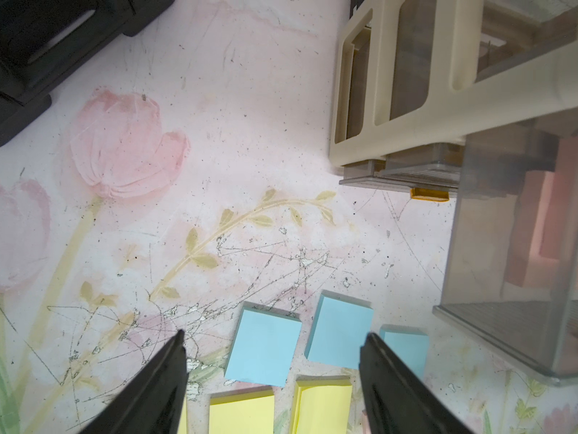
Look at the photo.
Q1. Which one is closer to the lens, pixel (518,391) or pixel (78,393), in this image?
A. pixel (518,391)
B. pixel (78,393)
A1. B.

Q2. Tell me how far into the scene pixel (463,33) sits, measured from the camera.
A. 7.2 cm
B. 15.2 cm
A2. B.

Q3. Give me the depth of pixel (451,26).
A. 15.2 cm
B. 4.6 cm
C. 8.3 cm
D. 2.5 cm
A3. A.

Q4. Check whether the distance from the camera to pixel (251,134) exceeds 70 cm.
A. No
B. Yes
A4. A.

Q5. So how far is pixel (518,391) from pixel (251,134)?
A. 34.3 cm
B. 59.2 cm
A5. B.

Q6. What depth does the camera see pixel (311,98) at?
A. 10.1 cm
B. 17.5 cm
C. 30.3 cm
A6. C.

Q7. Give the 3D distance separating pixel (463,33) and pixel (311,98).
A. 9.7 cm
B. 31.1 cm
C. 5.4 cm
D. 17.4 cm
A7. D.

